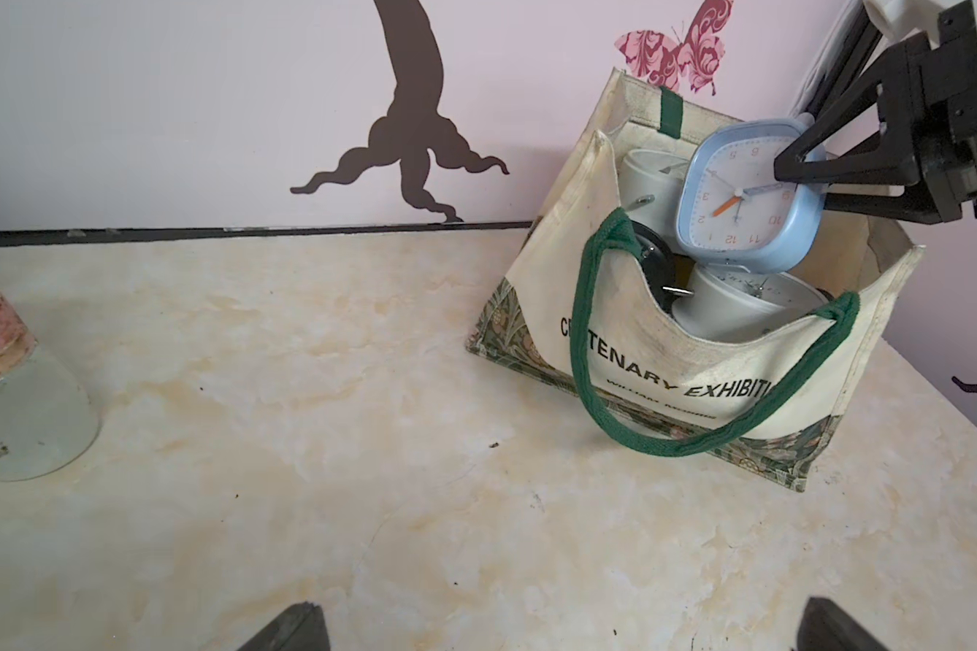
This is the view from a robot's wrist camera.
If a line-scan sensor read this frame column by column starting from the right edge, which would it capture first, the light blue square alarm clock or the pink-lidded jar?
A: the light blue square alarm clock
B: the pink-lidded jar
A
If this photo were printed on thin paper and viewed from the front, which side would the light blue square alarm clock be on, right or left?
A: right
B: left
A
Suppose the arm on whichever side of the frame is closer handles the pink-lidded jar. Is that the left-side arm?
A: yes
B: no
A
